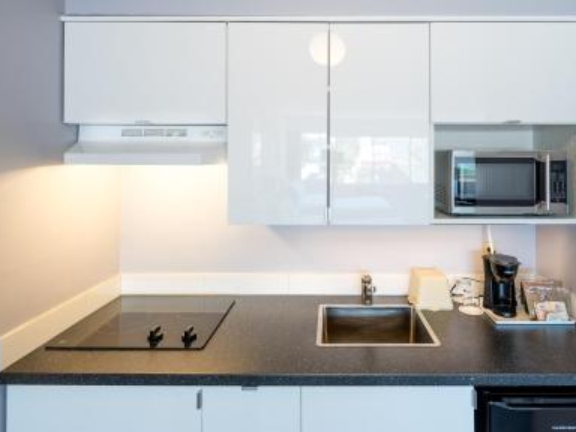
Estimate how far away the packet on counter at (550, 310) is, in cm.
173.7
